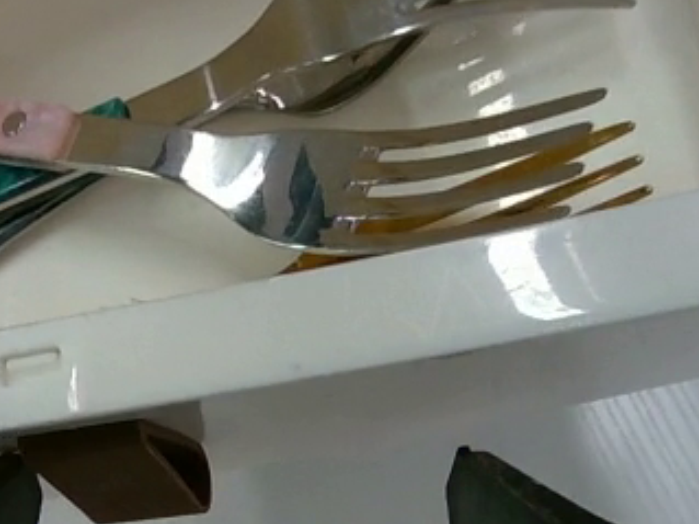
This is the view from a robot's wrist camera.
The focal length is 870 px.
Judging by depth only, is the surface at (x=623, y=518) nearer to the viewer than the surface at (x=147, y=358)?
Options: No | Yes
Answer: No
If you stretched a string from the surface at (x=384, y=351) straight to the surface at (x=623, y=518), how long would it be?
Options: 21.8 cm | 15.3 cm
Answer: 21.8 cm
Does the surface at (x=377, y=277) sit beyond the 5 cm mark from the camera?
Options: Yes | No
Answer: Yes
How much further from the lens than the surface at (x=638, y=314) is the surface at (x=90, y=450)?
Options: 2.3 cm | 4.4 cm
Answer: 2.3 cm
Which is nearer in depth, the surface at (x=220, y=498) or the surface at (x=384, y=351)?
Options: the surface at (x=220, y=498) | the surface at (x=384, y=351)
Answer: the surface at (x=384, y=351)
